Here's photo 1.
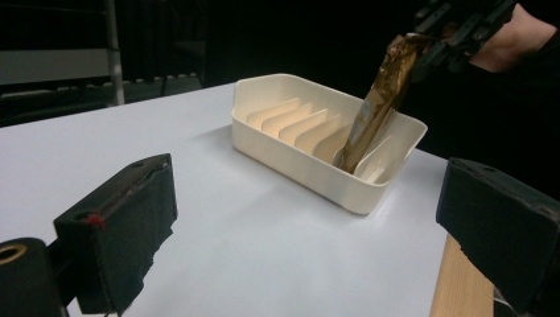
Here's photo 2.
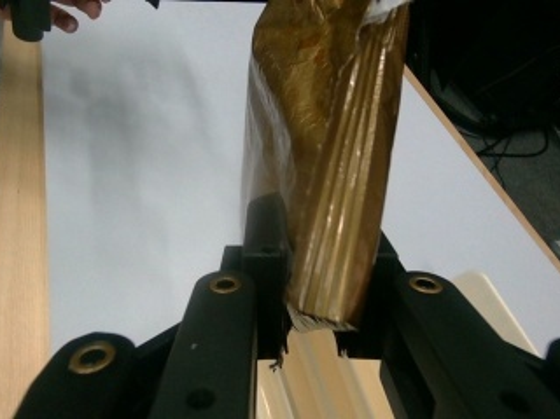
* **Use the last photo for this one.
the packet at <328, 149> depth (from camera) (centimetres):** 7.7
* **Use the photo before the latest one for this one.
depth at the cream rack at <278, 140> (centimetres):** 34.7
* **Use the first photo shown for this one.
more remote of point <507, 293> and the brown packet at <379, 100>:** brown packet at <379, 100>
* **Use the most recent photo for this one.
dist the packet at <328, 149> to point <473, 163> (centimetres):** 49.5
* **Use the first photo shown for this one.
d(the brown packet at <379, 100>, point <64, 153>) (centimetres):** 36.1
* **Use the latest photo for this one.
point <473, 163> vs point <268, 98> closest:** point <268, 98>
